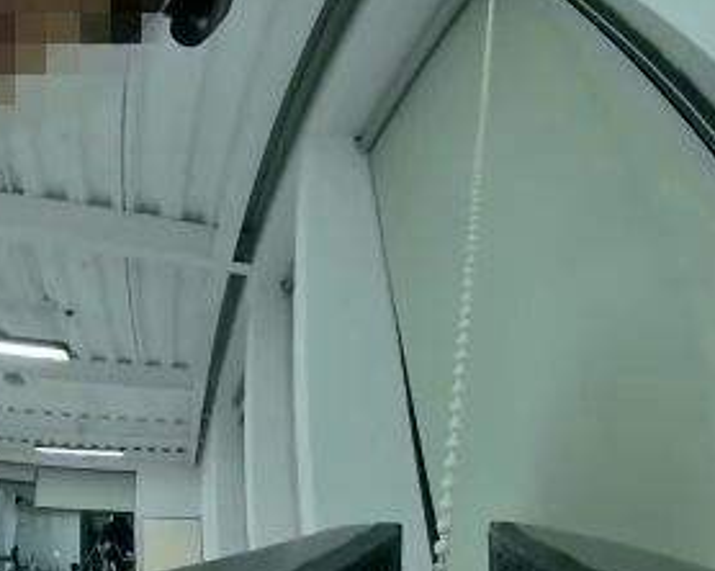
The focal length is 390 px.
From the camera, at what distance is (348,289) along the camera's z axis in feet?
3.212

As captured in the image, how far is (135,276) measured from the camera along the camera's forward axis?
235.4cm

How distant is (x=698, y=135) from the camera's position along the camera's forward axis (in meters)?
0.349

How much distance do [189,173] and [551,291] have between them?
1.780 m

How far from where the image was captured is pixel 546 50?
0.626 meters

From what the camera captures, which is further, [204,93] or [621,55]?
[204,93]

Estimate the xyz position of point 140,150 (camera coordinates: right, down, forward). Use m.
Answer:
(-0.979, -0.608, 1.676)

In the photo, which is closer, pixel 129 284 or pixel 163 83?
pixel 163 83

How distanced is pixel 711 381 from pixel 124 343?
3.551 m

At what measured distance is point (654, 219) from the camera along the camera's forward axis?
373 millimetres

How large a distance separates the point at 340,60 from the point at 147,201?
1286mm

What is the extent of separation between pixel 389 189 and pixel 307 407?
0.672 m

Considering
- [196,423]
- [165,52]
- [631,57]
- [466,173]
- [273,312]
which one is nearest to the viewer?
[631,57]

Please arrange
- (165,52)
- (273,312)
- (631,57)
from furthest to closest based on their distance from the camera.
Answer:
(273,312)
(165,52)
(631,57)

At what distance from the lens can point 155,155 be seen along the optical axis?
1712mm

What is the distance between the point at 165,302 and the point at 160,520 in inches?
171.06

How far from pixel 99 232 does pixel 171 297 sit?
781 millimetres

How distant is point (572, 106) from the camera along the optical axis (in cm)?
54.6

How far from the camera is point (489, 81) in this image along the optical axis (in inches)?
30.37

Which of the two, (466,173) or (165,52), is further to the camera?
(165,52)

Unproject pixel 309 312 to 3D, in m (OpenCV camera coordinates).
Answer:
(-0.110, 0.061, 0.905)

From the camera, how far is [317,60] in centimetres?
128.2

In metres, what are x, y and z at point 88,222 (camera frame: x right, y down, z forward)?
(-1.360, -0.337, 1.857)
